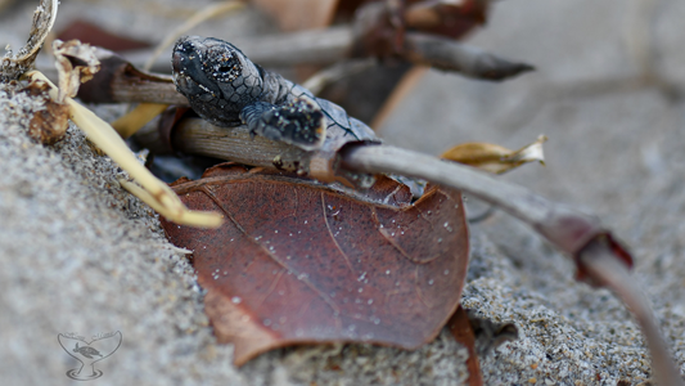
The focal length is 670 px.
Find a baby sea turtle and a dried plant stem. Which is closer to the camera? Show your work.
Baby sea turtle: pixel (257, 98), depth ≈ 13.0 cm
Dried plant stem: pixel (480, 189), depth ≈ 10.6 cm
Depths: 10.6 < 13.0
Answer: dried plant stem
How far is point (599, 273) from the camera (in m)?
0.102
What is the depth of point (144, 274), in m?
0.111
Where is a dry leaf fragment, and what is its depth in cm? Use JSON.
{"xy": [324, 260], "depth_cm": 12.0}
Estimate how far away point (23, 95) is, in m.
0.122
